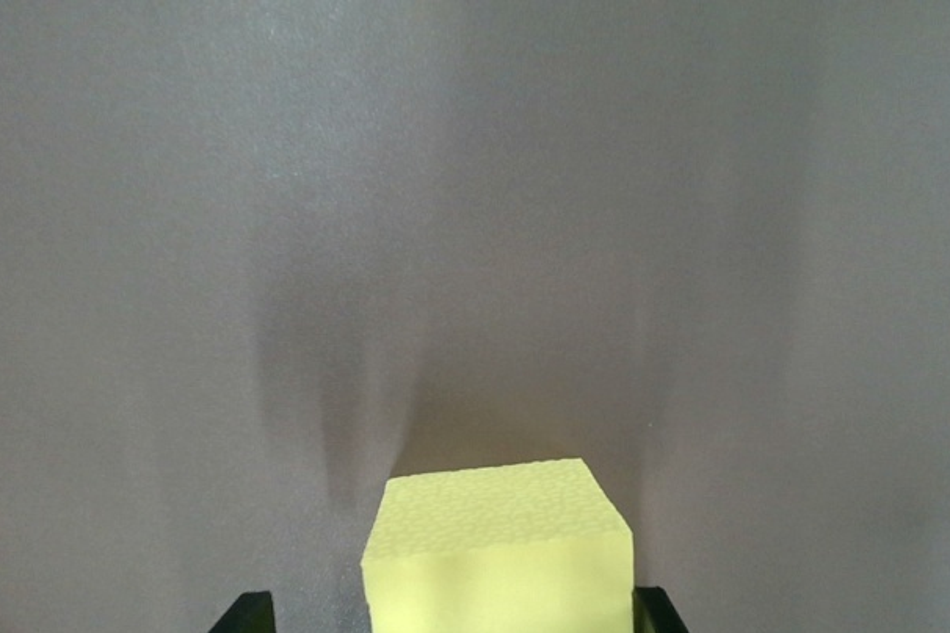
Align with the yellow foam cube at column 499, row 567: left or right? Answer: Right.
